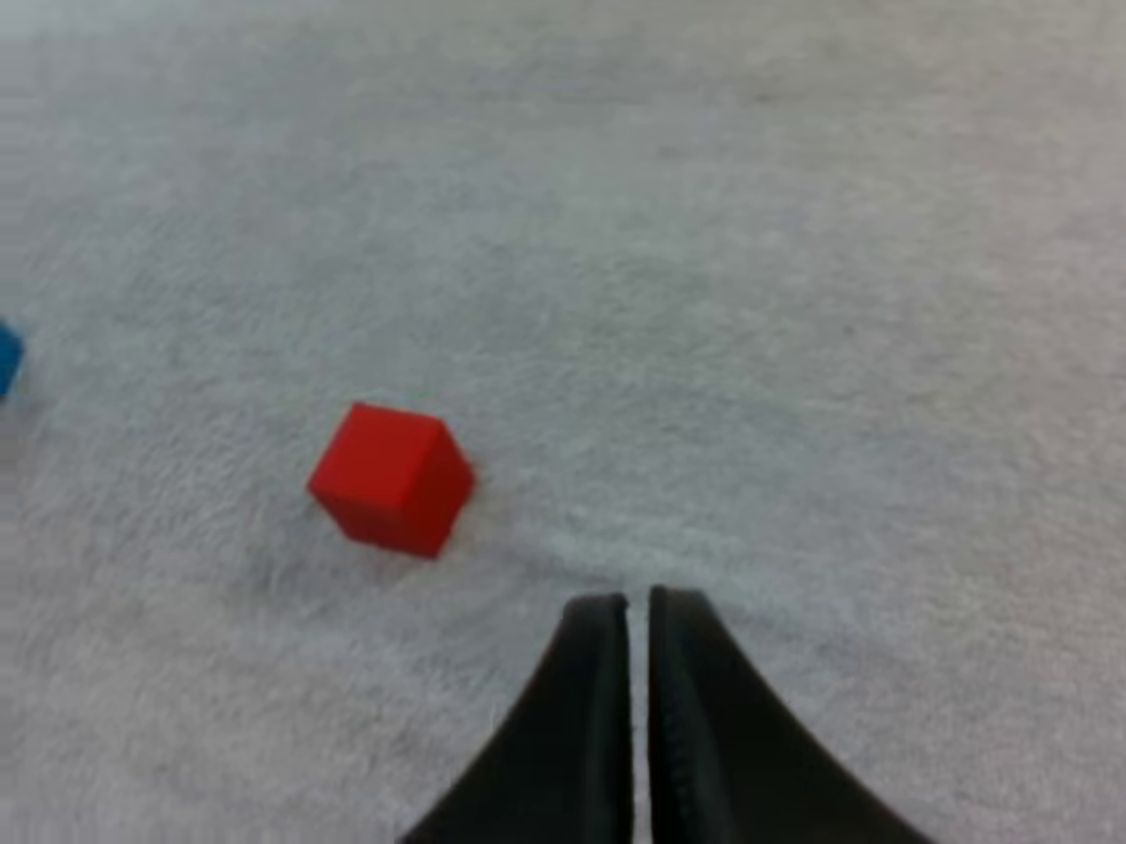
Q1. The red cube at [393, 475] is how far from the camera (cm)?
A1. 35.0

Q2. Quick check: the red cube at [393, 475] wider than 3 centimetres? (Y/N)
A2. Y.

